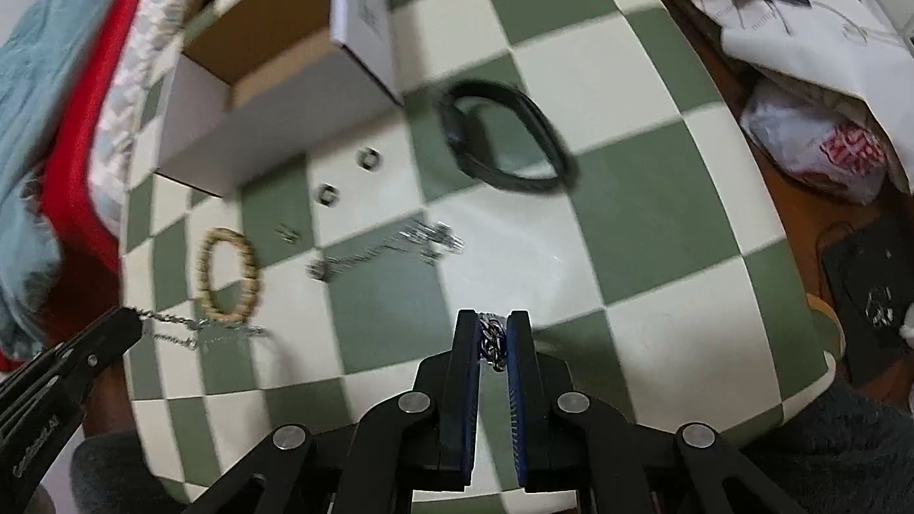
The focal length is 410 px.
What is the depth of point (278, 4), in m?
0.252
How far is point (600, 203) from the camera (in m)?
0.201
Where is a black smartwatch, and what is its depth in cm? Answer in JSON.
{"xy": [453, 120], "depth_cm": 19.7}
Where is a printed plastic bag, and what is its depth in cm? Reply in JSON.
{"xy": [811, 141], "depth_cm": 45.5}
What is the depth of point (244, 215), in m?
0.265
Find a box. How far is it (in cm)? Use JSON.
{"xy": [262, 108], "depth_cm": 20.2}
